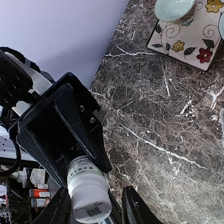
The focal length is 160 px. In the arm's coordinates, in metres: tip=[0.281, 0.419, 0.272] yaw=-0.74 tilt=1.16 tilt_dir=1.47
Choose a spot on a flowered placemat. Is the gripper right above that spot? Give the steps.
Flowered placemat: at (184, 44)
Where the gripper would land: (96, 193)
Gap right in the image ≈ 0.019 m
Gap up in the image ≈ 0.279 m
Image right, in the arm's axes = (cos(yaw), sin(yaw)) = (cos(-0.74), sin(-0.74)) = (0.738, -0.674)
Image up, in the arm's axes = (-sin(yaw), cos(yaw)) = (0.674, 0.738)
Move = gap right · image right + gap up · image up = 0.019 · (0.738, -0.674) + 0.279 · (0.674, 0.738) = (0.202, 0.193) m
New position = tip + move = (0.281, 0.419) + (0.202, 0.193) = (0.483, 0.612) m
Length of the move = √(0.202² + 0.193²) = 0.279 m
Lined up (within 0.02 m)? 0.279 ≥ 0.02, so no
